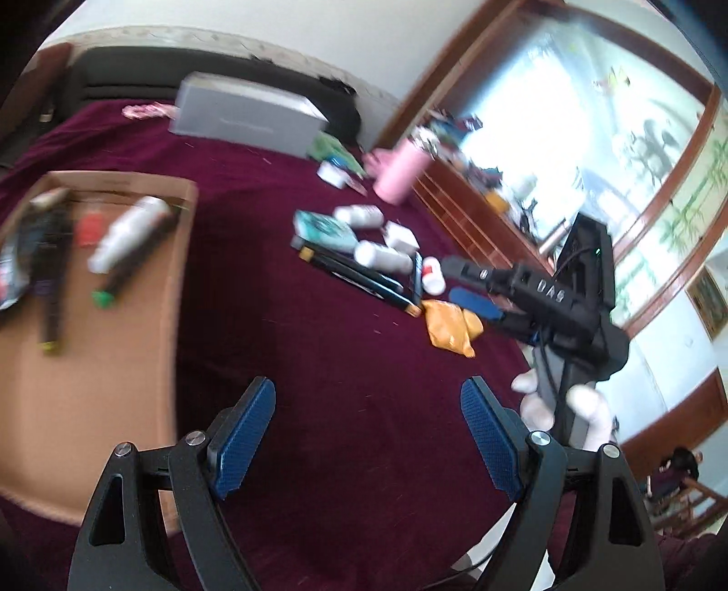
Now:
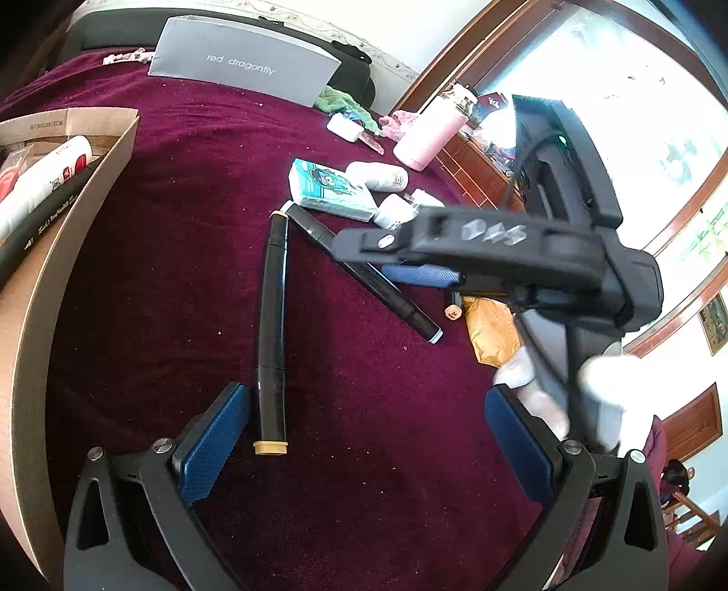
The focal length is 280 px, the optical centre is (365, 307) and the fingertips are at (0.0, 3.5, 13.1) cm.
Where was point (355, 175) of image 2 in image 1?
[341, 220]
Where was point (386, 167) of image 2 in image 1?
[366, 209]
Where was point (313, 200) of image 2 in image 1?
[314, 241]
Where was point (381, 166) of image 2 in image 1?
[363, 207]
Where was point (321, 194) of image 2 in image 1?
[318, 237]
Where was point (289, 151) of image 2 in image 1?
[292, 203]
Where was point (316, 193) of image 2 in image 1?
[315, 237]
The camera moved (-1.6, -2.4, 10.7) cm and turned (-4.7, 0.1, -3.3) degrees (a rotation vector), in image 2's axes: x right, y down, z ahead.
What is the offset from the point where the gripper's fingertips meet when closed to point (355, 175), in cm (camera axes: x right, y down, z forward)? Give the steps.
Same point in image 1: (341, 220)
Lens distortion: too large to triangulate
Estimated depth ≈ 25.7 cm
Right of the camera ≈ -1.0 cm
Down from the camera ≈ -13.2 cm
Offset = (right, down, depth) - fingertips = (-1.0, -13.2, 25.7) - (0.0, 3.5, 13.1) = (-1.0, -16.7, 12.6) cm
Between the fingers? no
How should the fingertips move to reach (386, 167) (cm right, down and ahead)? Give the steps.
Same point in image 1: (366, 209)
Lens distortion: too large to triangulate
Estimated depth ≈ 27.7 cm
Right of the camera ≈ 2.3 cm
Down from the camera ≈ -15.2 cm
Offset = (right, down, depth) - fingertips = (2.3, -15.2, 27.7) - (0.0, 3.5, 13.1) = (2.3, -18.7, 14.6) cm
Between the fingers? no
